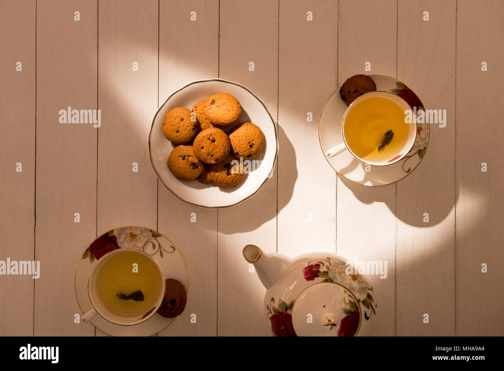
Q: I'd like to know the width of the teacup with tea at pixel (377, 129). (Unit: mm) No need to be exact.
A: 96
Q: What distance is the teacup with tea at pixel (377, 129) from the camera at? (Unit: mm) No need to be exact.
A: 712
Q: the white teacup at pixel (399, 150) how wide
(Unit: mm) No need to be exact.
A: 95
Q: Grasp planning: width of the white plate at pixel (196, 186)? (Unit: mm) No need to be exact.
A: 171
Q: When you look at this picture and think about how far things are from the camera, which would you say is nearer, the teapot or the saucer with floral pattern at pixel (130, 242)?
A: teapot
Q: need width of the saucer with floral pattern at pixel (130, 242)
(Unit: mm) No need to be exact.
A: 150
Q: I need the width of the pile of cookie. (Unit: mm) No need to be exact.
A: 133
